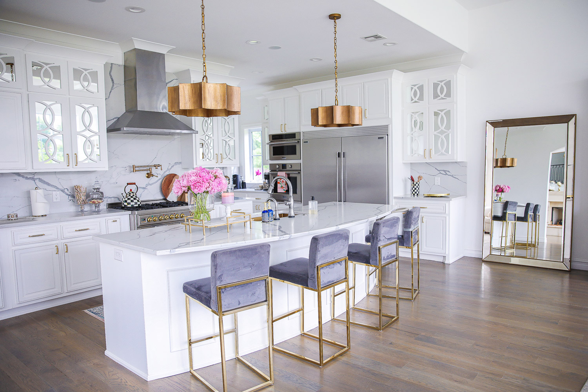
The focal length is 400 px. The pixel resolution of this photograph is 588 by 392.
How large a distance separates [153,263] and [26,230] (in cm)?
199

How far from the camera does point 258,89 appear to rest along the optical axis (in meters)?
7.55

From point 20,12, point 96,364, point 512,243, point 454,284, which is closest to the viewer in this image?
point 96,364

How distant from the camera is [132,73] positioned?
4.66m

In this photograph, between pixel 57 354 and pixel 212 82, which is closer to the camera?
pixel 57 354

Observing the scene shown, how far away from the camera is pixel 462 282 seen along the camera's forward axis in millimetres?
4344

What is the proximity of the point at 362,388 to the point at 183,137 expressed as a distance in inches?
164

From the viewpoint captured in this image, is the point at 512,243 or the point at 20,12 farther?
the point at 512,243

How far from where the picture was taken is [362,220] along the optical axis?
10.9 ft

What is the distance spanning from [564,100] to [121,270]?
5.14 m

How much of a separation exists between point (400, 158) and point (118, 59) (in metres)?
3.90

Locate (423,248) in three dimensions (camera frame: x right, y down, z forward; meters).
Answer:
(1.75, 0.71, 5.35)

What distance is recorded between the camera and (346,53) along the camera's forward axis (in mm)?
5070

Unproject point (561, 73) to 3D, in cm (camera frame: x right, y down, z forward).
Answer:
(320, -147, 473)

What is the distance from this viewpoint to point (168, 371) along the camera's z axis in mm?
2568

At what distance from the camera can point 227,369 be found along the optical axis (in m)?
2.65

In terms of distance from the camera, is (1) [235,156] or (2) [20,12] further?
(1) [235,156]

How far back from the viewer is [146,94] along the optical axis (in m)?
4.68

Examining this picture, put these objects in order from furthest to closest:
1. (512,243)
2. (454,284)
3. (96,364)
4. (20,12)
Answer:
(512,243), (454,284), (20,12), (96,364)

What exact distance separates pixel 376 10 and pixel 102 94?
3037mm

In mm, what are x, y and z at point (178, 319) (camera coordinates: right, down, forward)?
(-757, 809, 2592)

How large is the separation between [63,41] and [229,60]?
1974 millimetres

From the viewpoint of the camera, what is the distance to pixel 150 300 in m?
2.49
